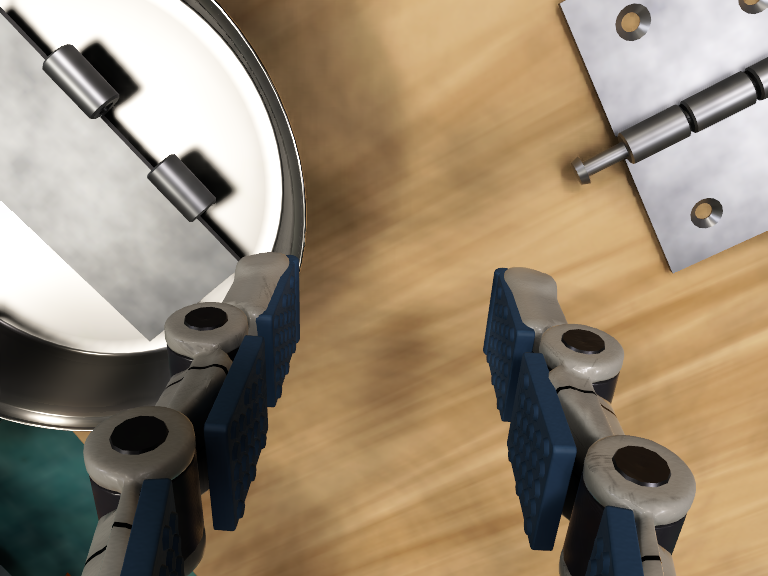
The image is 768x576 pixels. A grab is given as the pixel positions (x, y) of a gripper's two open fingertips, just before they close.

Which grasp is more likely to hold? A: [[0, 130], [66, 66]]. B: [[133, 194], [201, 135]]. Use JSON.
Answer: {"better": "B", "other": "misses"}

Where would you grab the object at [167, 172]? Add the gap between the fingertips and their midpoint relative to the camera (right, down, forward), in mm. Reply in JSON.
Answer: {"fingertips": [[149, 221], [224, 148]], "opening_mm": 34, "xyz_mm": [-61, -32, 205]}

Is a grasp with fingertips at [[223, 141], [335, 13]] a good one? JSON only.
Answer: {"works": false, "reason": "misses"}

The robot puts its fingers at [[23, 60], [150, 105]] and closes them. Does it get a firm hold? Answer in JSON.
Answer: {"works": true}

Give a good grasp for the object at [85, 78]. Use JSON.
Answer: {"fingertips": [[49, 121], [124, 41]]}

